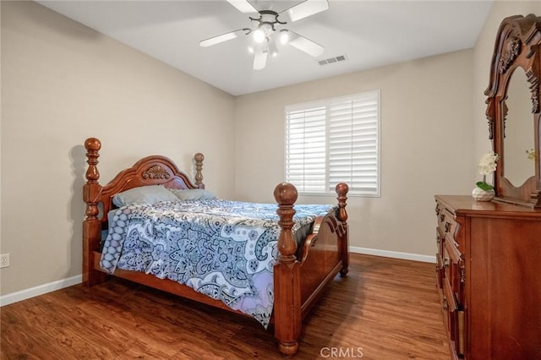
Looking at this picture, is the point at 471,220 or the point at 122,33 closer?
the point at 471,220

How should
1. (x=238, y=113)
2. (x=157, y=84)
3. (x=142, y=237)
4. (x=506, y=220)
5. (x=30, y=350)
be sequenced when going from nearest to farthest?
(x=506, y=220) → (x=30, y=350) → (x=142, y=237) → (x=157, y=84) → (x=238, y=113)

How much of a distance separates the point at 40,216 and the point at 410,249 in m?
4.24

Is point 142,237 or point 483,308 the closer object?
point 483,308

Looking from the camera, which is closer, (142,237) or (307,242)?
(307,242)

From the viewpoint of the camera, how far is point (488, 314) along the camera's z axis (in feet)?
4.02

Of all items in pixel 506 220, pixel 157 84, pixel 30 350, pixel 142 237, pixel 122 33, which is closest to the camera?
pixel 506 220

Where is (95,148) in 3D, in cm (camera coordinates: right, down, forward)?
(-179, -32, 258)

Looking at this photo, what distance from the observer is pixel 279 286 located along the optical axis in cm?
159

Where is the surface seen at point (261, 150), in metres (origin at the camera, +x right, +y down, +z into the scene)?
(-0.16, -0.54, 4.63)

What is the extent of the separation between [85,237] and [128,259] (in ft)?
2.06

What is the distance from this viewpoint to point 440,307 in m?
2.12

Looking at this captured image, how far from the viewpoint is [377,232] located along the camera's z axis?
11.9 ft

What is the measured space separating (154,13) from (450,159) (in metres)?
3.76

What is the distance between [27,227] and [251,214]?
2054 mm

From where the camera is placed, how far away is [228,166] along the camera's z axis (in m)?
4.77

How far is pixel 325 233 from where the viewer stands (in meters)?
2.32

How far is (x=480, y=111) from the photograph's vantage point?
110 inches

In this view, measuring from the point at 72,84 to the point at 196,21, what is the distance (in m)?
1.45

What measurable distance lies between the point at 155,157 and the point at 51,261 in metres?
1.53

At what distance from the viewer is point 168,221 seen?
218 cm

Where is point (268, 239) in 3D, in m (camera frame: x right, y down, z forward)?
(-0.01, 0.40, 1.71)

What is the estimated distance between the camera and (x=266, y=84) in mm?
4301
